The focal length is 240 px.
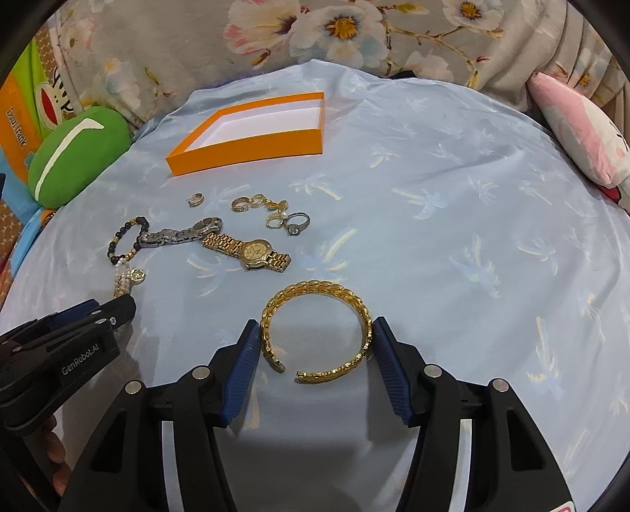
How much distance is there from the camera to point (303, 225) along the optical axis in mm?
179

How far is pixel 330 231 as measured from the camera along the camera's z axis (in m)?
0.176

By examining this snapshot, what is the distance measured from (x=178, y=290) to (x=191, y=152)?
196 millimetres

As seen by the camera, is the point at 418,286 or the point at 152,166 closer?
the point at 418,286

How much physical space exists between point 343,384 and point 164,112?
737 millimetres

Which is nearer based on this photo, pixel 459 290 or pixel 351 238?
pixel 459 290

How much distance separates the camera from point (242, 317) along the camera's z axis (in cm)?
13.8

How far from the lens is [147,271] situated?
0.170m

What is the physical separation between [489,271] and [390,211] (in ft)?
0.293

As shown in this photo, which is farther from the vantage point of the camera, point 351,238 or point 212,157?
point 212,157

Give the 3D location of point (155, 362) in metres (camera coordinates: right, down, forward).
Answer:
(-0.101, 0.061, 0.120)

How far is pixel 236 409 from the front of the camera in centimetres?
7.1

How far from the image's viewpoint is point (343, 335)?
0.125 metres

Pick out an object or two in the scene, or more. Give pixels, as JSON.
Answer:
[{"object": "gold cuff bangle", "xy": [315, 327]}, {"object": "pink plush", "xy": [583, 130]}]

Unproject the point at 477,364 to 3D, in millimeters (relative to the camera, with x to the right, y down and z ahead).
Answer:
(87, 53, 103)

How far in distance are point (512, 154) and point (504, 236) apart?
0.680ft

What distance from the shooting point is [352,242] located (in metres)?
0.166

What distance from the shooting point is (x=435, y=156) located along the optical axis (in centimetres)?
24.5
